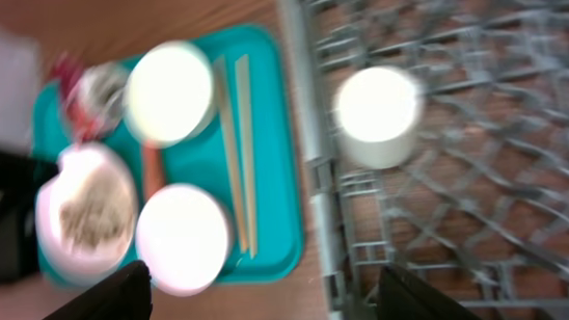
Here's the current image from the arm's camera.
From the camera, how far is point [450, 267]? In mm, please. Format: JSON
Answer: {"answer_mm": 333}
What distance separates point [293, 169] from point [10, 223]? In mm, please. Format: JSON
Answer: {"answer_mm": 445}
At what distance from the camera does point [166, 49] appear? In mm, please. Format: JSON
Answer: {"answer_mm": 394}
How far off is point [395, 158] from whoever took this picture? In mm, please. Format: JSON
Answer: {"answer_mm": 285}
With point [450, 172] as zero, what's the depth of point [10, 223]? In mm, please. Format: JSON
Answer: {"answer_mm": 143}
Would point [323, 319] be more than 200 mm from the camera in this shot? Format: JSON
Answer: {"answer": true}
